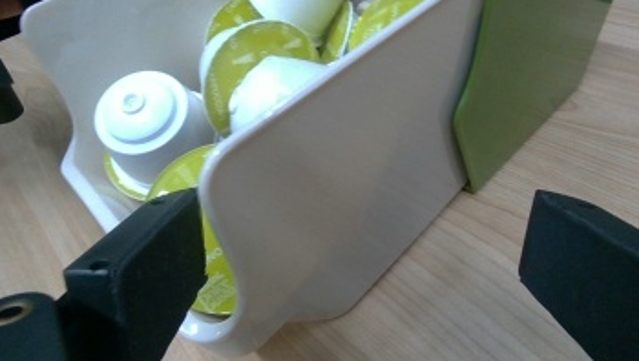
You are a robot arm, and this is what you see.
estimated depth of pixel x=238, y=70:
0.15 m
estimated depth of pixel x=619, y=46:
0.27 m
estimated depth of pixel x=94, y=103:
0.18 m
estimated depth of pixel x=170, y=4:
0.18 m
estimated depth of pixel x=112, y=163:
0.17 m
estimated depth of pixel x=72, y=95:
0.17 m
